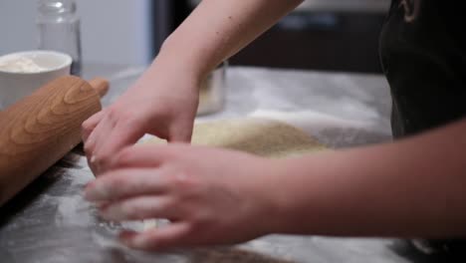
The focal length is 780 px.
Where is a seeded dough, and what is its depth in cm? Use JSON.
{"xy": [249, 141], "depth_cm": 83.8}
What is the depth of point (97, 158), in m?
0.646
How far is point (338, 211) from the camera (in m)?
0.531
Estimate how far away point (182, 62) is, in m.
0.715
